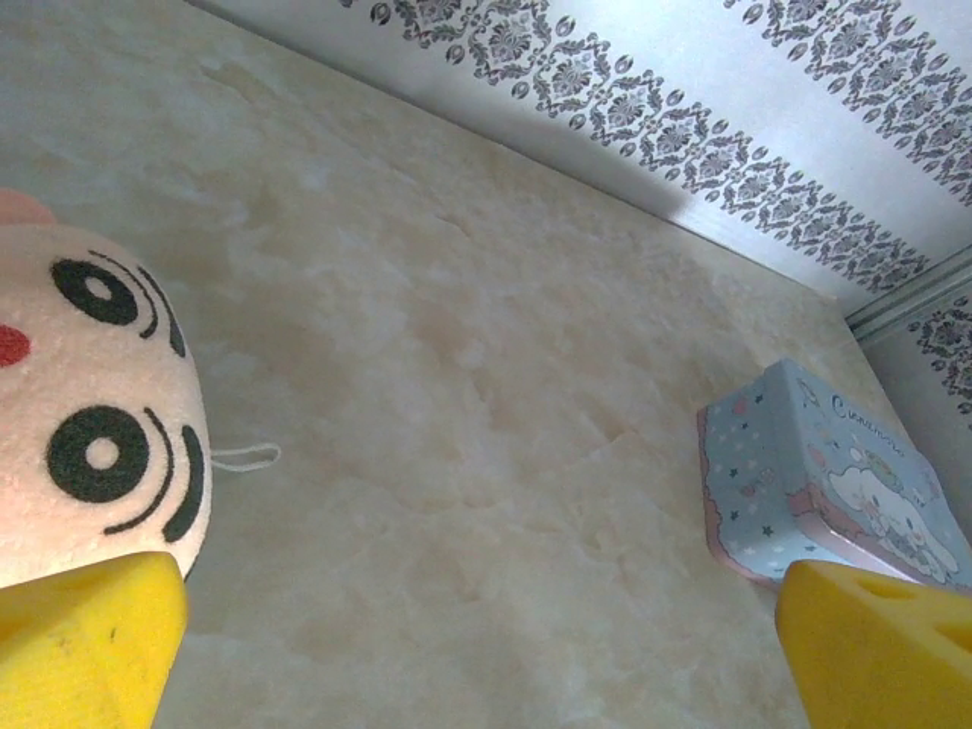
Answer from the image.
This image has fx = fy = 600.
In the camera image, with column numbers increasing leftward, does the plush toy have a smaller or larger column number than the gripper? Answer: larger
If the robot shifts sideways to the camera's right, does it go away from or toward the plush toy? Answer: away from
